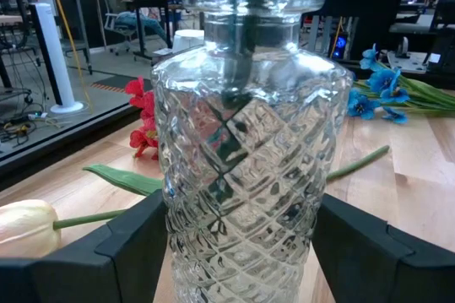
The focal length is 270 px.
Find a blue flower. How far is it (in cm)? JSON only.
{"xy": [361, 107], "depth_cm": 34.0}
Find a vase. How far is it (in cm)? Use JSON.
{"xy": [251, 94], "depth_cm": 5.9}
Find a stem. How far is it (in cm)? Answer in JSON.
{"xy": [77, 221], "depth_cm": 16.1}
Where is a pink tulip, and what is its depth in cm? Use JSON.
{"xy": [11, 232], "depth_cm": 13.9}
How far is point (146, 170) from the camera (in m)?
0.237
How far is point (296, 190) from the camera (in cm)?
7.3
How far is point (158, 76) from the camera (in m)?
0.072
